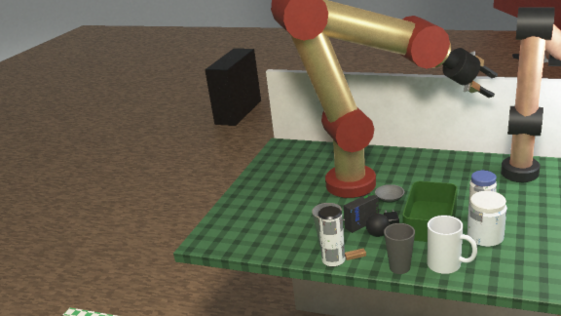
the bin @ (429,205) vs the mug @ (447,245), which is further away
bin
Estimate the distance between the camera and the can @ (331,236). Answer in m. Number only.
1.30
i need the depth for the jar @ (487,218)
Answer in m. Number only.
1.30
Would you say pixel (422,271) lies more than 3 meters from where the camera is? Reply YES or NO.
NO
How far does the camera sit from pixel (448,229)? Answer in m. Number only.
1.30
What depth would a depth sensor at the camera report for pixel (496,202)? Answer in m. Number only.
1.31
How far from the camera would you say pixel (351,203) is? Answer in m. Number only.
1.44
